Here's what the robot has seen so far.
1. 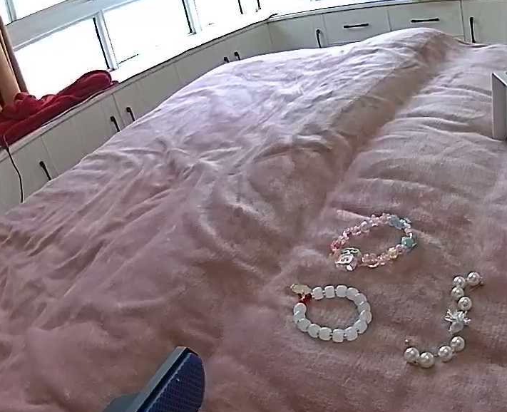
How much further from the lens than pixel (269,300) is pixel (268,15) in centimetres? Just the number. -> 202
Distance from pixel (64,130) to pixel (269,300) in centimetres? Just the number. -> 141
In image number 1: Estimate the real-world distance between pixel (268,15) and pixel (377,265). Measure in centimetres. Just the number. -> 235
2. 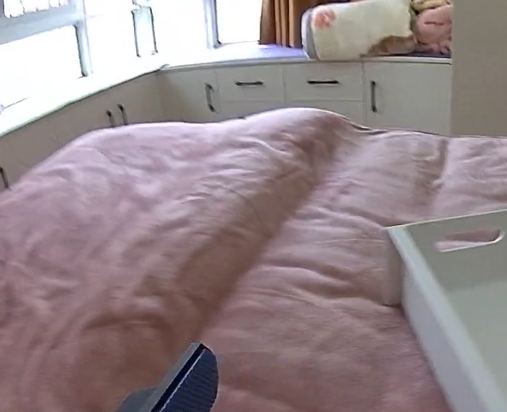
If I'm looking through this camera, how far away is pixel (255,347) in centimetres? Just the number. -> 40
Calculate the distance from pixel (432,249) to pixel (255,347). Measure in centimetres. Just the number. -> 20
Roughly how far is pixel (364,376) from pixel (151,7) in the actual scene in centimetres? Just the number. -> 298
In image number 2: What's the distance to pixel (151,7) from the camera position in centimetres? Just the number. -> 278
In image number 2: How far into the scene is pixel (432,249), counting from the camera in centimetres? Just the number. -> 42
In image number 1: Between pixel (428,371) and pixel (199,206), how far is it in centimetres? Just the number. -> 35
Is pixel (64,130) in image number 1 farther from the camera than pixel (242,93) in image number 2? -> No
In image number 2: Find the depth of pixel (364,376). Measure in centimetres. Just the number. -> 36
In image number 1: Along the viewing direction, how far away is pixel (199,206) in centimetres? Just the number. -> 55
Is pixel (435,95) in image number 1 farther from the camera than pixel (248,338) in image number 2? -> Yes
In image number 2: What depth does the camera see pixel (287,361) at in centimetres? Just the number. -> 38
